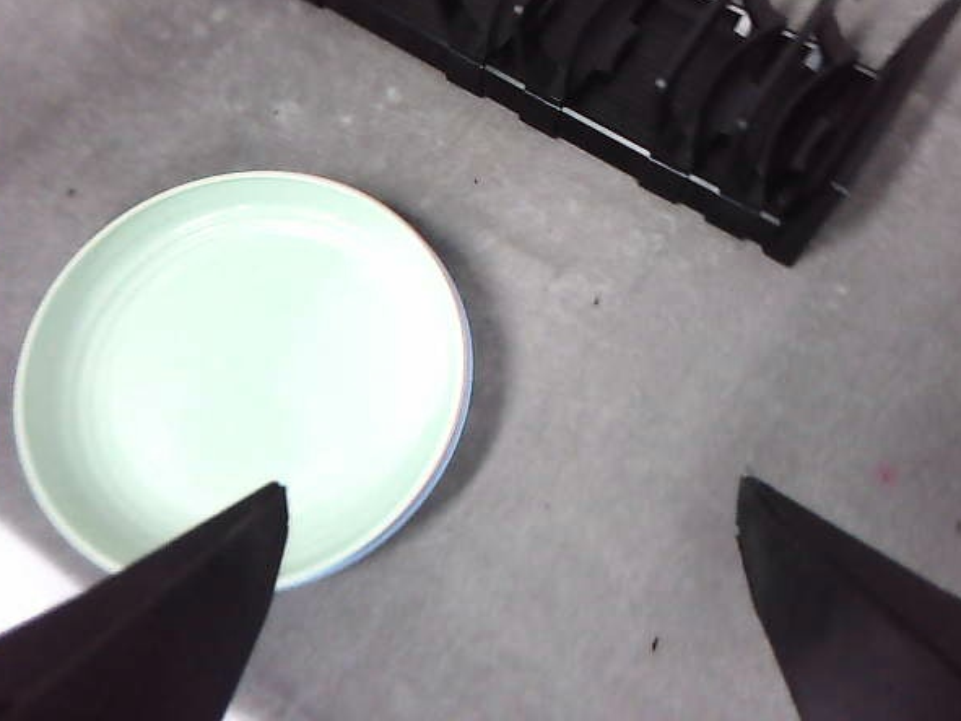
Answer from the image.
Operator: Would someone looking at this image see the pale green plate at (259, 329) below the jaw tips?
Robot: No.
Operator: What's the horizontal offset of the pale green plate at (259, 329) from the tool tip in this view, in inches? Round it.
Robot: 5 in left, roughly.
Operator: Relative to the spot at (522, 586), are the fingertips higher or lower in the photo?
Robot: The fingertips are higher in the photo.
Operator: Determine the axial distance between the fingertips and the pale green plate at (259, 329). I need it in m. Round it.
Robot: 0.24 m forward.
